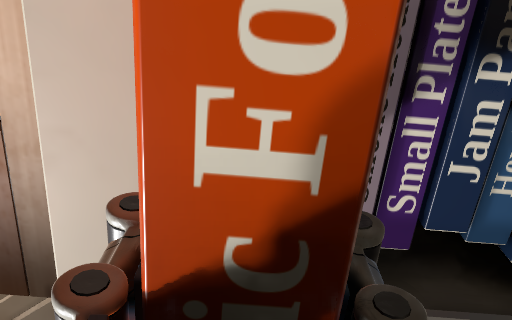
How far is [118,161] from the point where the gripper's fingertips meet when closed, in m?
0.18

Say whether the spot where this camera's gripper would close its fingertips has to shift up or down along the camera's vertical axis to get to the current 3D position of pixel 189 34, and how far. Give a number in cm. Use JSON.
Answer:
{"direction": "up", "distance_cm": 3.6}

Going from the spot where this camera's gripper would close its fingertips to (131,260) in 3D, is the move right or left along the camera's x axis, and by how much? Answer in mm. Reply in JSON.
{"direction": "left", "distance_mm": 26}

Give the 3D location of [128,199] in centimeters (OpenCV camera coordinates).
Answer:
(-3.5, 1.1, 12.2)

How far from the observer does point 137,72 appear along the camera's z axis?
6.3 centimetres

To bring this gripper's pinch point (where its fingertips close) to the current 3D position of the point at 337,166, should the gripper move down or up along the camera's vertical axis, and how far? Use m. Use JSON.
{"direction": "up", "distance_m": 0.019}

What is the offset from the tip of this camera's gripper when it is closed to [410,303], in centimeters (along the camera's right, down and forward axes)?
(3.6, 1.1, -4.4)

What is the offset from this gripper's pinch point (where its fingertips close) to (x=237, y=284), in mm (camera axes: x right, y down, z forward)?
(0, 2, -62)

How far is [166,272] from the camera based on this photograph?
7.6 cm

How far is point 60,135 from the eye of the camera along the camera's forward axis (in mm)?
285

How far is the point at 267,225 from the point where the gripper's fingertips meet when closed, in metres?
0.07

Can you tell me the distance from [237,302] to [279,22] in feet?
0.16

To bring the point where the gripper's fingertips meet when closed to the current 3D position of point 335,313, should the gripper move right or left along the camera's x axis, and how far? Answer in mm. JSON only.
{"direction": "right", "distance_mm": 18}

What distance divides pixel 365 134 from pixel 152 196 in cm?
3.4

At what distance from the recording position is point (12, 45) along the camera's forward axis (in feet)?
2.68

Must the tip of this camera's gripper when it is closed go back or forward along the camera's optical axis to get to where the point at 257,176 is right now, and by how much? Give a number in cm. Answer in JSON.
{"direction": "back", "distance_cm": 7.0}

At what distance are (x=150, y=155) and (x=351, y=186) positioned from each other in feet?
0.10

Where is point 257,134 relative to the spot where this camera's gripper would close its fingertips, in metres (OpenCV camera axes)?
(0.004, -0.023, -0.073)

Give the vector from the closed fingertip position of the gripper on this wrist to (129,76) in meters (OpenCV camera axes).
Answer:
(-0.073, -0.070, 0.130)

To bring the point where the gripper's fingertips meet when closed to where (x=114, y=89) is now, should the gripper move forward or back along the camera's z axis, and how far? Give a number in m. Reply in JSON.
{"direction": "forward", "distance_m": 0.133}
